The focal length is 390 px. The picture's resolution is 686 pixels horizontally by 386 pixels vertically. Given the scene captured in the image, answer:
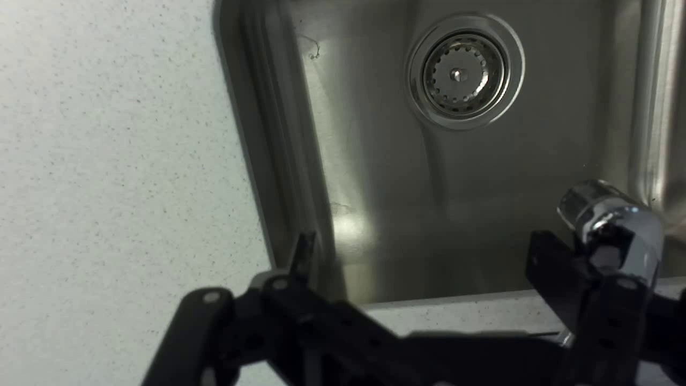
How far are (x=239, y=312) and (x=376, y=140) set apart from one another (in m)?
0.343

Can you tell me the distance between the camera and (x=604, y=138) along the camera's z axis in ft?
1.347

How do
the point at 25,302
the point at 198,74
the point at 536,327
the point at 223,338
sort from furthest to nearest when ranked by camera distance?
the point at 25,302 > the point at 536,327 > the point at 198,74 > the point at 223,338

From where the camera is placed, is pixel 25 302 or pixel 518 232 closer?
pixel 25 302

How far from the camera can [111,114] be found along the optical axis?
282mm

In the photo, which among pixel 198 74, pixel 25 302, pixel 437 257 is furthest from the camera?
pixel 437 257

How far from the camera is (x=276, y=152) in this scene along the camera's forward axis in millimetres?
401

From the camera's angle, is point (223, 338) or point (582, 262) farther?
point (582, 262)

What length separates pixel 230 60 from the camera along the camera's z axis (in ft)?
0.907

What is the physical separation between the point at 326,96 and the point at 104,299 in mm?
280

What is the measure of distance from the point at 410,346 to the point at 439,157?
375mm

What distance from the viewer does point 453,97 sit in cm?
42.4

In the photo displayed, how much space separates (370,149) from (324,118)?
0.061 metres

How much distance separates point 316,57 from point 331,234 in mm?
195

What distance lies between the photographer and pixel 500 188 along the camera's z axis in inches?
17.42

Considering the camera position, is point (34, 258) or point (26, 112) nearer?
point (26, 112)

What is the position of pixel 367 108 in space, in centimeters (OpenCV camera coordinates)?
(2.5, -9.2, 42.3)

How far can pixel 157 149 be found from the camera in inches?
11.34

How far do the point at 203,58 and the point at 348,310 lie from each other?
22.7cm

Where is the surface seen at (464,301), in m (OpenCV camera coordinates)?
(0.097, 0.086, 0.317)

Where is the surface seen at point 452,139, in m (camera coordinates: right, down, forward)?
(0.119, -0.059, 0.432)

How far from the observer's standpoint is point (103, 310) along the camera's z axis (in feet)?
1.127

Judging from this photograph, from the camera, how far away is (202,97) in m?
0.273
